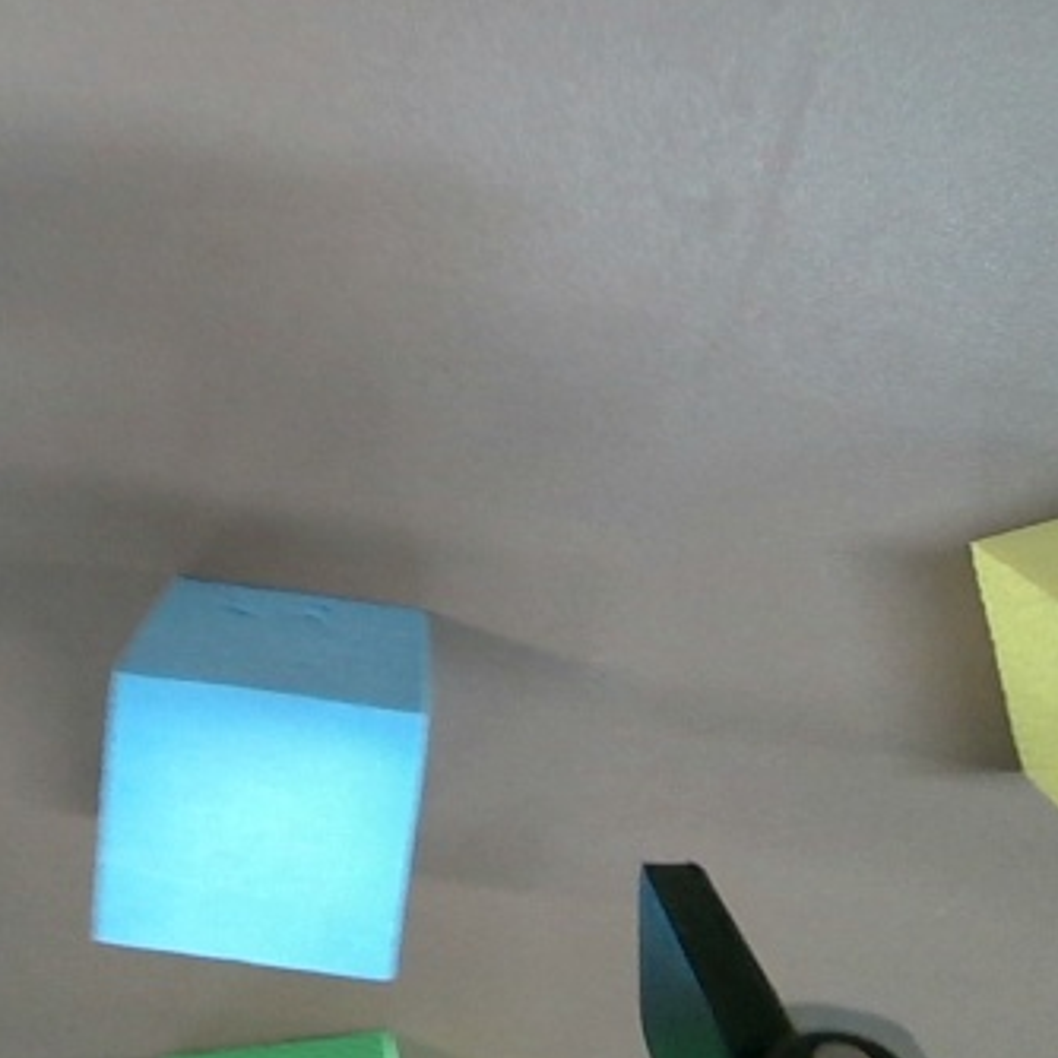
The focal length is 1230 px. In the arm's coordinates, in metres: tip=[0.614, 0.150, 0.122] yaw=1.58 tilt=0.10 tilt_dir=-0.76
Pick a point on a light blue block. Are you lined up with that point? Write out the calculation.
Light blue block: pixel (270, 707)
Going straight down, the gripper lands at: (330, 664)
Gap right in the picture ≈ -0.011 m
Gap up in the picture ≈ -0.005 m
Picture right, in the arm's axes = (cos(yaw), sin(yaw)) = (cos(1.58), sin(1.58)) = (-0.009, 1.000)
Picture up, in the arm's axes = (-sin(yaw), cos(yaw)) = (-1.000, -0.009)
Move = gap right × picture right + gap up × picture up = -0.011 × (-0.009, 1.000) + (-0.005) × (-1.000, -0.009) = (0.005, -0.011) m
Goal = tip + move = (0.614, 0.150) + (0.005, -0.011) = (0.619, 0.139) m
Length of the move = √(0.005² + (-0.011)²) = 0.012 m
Lined up (within 0.02 m)? 0.012 < 0.02, so yes
